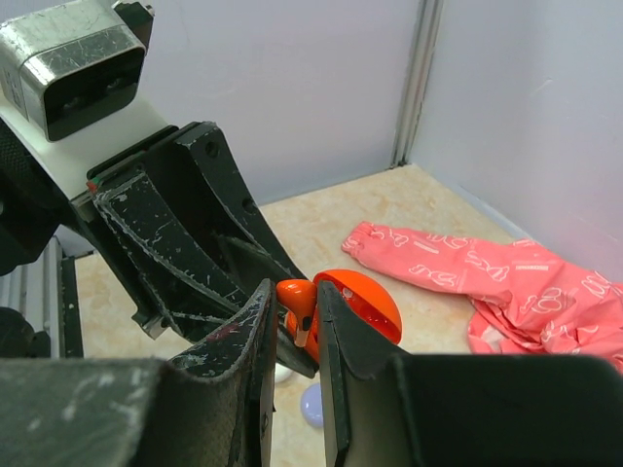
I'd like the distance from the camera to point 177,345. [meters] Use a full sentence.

The camera is separated from point 177,345 by 0.502 m.

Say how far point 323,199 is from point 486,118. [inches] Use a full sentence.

The estimated distance from point 486,118 to point 323,199 is 13.2 in.

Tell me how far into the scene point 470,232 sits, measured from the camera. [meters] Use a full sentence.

Point 470,232 lies at roughly 0.697 m from the camera.

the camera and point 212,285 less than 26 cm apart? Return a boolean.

true

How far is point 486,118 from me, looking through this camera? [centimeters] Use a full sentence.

Looking through the camera, point 486,118 is about 69.7 cm away.

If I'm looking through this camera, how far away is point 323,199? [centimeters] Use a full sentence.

In this image, the depth of point 323,199 is roughly 75.8 cm.

